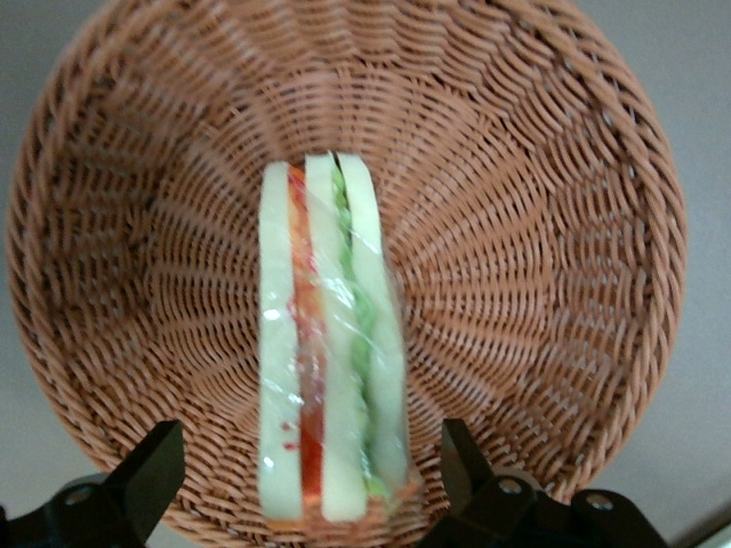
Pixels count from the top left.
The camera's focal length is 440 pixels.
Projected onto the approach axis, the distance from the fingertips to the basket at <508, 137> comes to 6.6 cm.
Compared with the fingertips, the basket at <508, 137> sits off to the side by 8.0 cm right.
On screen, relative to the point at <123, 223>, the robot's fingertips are lower.
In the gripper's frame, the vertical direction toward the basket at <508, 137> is up.
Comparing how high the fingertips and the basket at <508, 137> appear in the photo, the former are lower.
